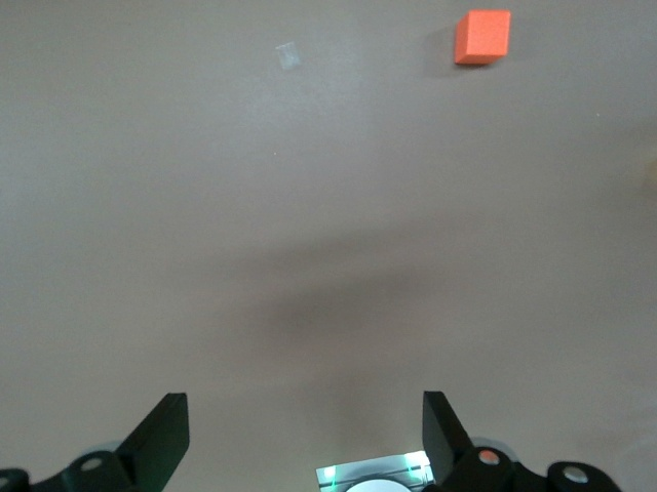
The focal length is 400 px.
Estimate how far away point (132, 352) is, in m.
0.62
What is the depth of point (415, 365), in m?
0.63
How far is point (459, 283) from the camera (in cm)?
59.9
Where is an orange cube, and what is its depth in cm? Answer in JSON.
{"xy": [482, 31], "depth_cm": 47.2}
